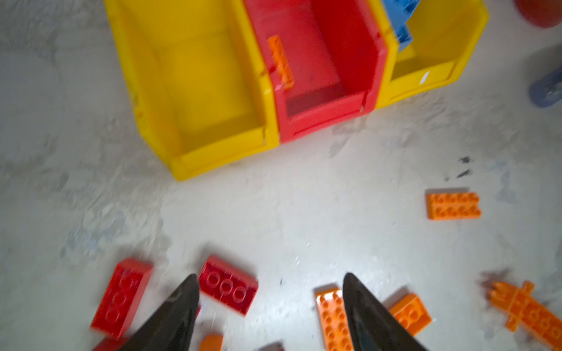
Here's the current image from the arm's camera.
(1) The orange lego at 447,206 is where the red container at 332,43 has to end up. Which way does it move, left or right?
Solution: right
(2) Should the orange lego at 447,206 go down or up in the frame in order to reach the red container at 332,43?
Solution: up
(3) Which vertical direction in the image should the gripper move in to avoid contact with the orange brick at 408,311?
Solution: up
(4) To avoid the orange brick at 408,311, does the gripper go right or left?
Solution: left
